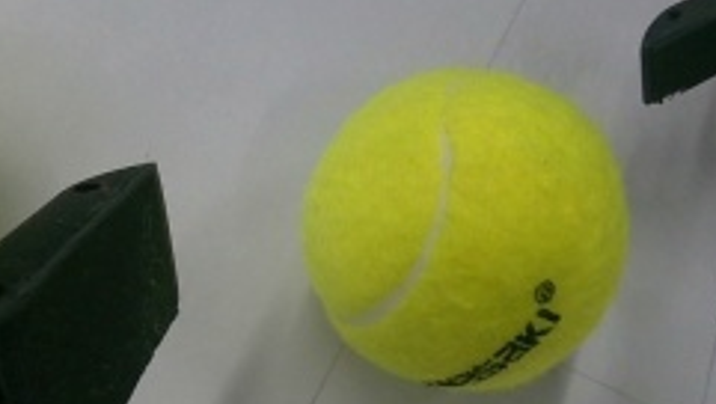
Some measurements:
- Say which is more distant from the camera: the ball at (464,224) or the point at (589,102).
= point at (589,102)
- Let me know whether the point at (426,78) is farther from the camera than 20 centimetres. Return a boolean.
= False
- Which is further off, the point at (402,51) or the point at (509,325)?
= point at (402,51)
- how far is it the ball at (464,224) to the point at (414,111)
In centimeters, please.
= 2.4
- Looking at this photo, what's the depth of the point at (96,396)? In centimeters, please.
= 7.9
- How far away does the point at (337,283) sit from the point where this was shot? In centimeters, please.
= 12.0
